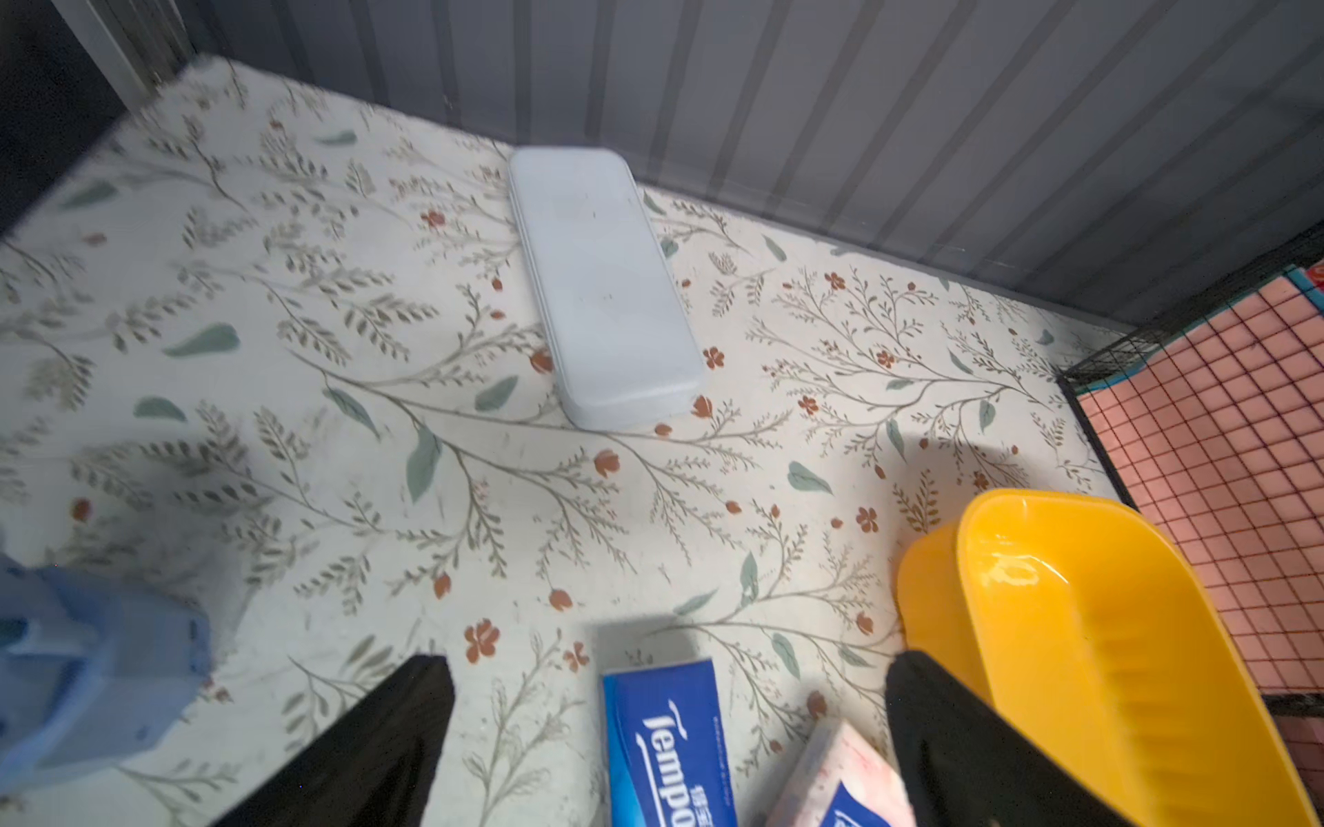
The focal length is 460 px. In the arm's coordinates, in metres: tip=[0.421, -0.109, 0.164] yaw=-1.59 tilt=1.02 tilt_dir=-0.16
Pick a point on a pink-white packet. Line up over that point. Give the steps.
Pink-white packet: at (838, 762)
Going straight down, the gripper lands at: (588, 694)
Error right in the picture ≈ 0.113 m
Error up in the picture ≈ -0.026 m
Picture right, in the arm's axes = (cos(yaw), sin(yaw)) = (cos(-1.59), sin(-1.59)) = (-0.019, -1.000)
Picture up, in the arm's axes = (-sin(yaw), cos(yaw)) = (1.000, -0.019)
Move = error right · picture right + error up · picture up = 0.113 · (-0.019, -1.000) + (-0.026) · (1.000, -0.019) = (-0.028, -0.113) m
Target = tip + move = (0.421, -0.109) + (-0.028, -0.113) = (0.393, -0.222) m
Length of the move = √((-0.028)² + (-0.113)²) = 0.116 m
Lined up to begin with (within 0.02 m)? 0.116 ≥ 0.02, so no
